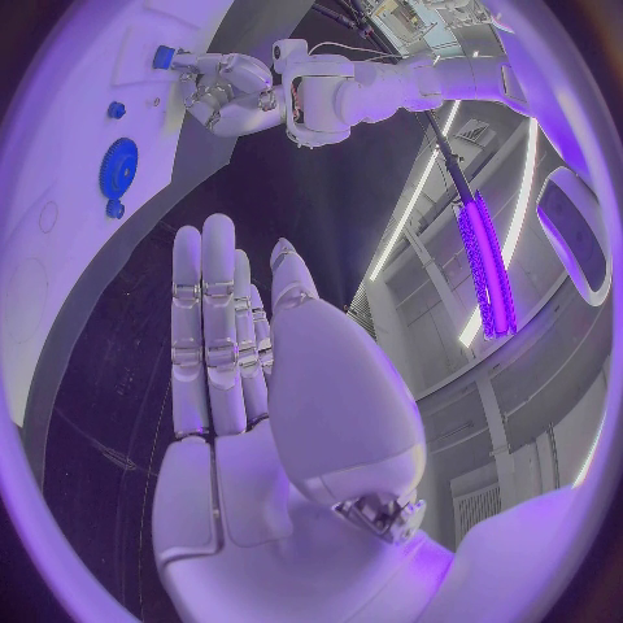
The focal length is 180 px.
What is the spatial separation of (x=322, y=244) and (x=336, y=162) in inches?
14.90

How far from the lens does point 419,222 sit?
2.69m

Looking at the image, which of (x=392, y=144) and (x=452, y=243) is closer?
(x=392, y=144)

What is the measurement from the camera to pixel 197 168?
1.149 ft

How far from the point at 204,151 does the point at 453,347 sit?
283.8cm

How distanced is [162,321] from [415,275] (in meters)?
3.24

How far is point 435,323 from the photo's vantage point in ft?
7.14

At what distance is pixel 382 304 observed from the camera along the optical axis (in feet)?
7.64

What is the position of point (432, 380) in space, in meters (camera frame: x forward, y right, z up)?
(2.001, 1.795, -0.793)

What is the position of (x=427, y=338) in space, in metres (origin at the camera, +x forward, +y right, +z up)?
(2.243, 1.842, -0.332)

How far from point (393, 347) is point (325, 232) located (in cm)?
155.5

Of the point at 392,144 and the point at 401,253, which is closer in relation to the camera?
the point at 392,144

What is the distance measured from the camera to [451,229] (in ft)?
7.33

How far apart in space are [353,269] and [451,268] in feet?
7.49

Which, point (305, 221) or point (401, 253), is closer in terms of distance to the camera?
point (305, 221)

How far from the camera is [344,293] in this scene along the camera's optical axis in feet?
3.90

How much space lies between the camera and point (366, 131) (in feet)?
2.41

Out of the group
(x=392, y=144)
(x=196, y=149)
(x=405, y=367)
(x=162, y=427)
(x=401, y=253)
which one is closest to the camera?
(x=196, y=149)

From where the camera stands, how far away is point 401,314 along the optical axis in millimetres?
2702

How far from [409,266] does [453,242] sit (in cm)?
86.4

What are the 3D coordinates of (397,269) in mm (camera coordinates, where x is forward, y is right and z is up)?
(2883, 1680, 601)

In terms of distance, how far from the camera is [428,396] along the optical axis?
158.1cm

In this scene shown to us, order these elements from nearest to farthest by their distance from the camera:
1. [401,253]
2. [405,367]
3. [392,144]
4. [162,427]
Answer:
[162,427]
[392,144]
[405,367]
[401,253]
